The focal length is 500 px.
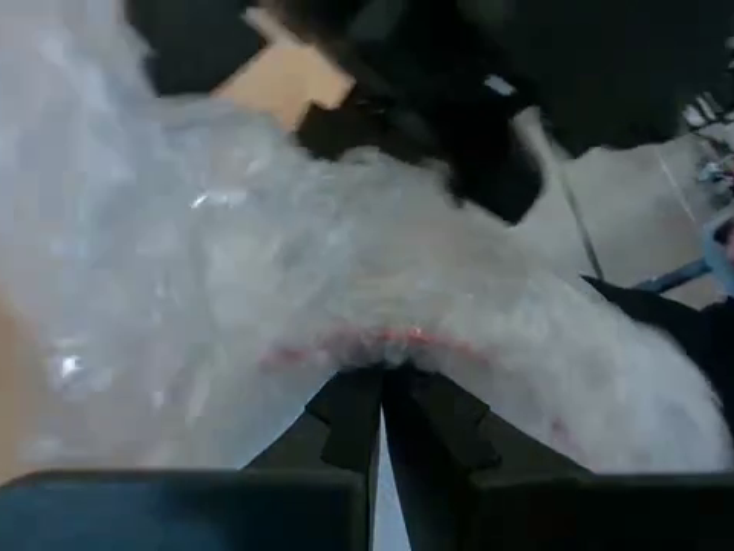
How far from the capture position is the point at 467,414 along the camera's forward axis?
73 millimetres

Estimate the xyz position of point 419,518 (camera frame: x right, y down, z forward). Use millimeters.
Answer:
(8, 38, 77)

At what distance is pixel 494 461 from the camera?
0.060 meters

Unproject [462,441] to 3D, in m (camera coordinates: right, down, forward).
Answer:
(0.012, 0.022, 0.065)

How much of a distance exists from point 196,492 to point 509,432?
47 mm

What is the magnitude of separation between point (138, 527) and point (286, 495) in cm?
1.1

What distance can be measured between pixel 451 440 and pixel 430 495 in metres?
0.012

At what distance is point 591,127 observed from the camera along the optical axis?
0.117 m

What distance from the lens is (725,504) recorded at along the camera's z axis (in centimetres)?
3.6

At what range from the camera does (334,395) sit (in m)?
0.078

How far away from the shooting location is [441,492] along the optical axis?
67mm

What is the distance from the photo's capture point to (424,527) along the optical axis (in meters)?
0.075

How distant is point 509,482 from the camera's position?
4.9cm

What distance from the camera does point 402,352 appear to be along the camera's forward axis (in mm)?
100

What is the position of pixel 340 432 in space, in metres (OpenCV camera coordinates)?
(-0.004, 0.021, 0.066)
